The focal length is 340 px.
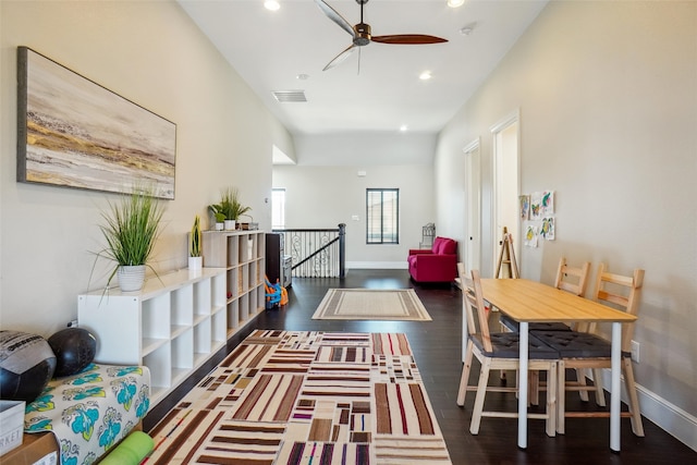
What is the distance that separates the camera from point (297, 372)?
2.73 metres

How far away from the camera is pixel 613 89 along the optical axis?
237 centimetres

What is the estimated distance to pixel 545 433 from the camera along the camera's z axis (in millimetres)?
1965

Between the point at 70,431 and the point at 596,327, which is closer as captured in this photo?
the point at 70,431

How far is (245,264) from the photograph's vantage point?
4.09m

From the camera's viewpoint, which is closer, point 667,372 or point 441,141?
point 667,372

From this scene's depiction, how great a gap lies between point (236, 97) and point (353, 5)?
7.07 feet

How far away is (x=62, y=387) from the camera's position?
1597 millimetres

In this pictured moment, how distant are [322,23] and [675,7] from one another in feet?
8.91

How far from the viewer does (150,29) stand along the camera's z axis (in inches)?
109

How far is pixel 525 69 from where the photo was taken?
362 centimetres

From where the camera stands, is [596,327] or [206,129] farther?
[206,129]

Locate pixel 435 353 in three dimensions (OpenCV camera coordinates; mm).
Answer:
(800, 1117, 3164)

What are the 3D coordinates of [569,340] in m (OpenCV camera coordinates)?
(1.38, 0.67, 2.14)

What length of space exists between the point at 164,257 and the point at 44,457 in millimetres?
1954

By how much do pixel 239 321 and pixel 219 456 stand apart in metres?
2.32

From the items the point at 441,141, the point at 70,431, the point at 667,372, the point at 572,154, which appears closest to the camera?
the point at 70,431

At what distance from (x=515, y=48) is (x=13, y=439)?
4.89 m

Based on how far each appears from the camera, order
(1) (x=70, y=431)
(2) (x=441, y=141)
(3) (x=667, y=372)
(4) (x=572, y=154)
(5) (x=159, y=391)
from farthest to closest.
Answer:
(2) (x=441, y=141)
(4) (x=572, y=154)
(5) (x=159, y=391)
(3) (x=667, y=372)
(1) (x=70, y=431)

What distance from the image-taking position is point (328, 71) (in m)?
4.56

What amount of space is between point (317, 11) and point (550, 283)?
11.0 feet

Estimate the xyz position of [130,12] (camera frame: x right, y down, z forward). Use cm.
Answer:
(-161, -162, 253)

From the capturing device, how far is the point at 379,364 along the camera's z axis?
9.51 feet
